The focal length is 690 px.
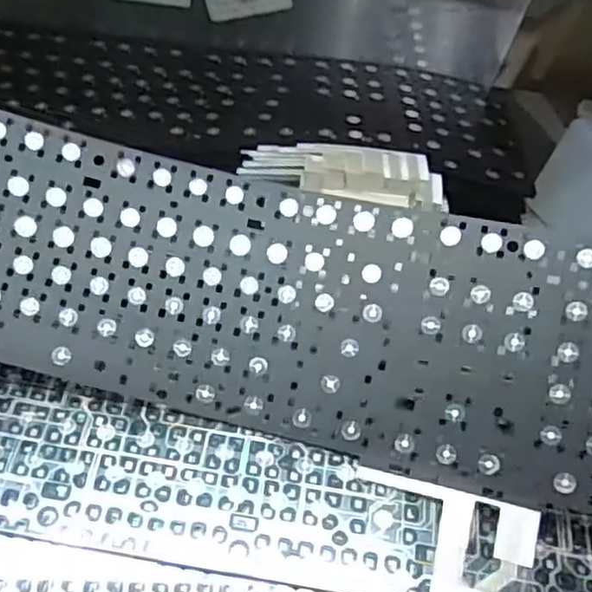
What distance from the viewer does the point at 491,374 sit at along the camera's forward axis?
32.0 centimetres

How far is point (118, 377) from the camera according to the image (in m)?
0.32

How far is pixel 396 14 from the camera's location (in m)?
0.52

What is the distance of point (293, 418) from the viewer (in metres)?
0.32

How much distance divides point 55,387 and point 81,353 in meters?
0.02

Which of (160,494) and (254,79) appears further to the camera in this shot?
(254,79)

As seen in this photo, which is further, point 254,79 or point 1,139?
point 254,79

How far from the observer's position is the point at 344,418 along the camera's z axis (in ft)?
1.06

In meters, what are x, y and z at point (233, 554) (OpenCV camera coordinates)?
(-0.027, 0.112, 0.289)

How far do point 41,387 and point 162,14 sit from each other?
13.20 inches

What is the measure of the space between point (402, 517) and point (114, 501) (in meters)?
0.13

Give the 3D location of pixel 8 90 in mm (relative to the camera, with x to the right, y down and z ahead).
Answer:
(-197, -140, 468)

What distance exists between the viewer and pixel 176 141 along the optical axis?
0.44 meters

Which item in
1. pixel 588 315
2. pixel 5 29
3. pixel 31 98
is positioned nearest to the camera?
pixel 588 315

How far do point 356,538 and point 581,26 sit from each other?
1.796ft

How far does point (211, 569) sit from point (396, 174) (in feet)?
0.85

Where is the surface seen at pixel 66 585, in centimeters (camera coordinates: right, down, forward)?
(-9.6, 12.1, 27.5)

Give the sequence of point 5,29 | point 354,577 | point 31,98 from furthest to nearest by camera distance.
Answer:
point 5,29 > point 31,98 > point 354,577

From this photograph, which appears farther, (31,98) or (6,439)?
(31,98)

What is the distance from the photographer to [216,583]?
0.28 metres

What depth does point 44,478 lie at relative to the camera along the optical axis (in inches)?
11.84

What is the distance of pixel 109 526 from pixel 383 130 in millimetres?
305

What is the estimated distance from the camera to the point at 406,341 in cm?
32.8
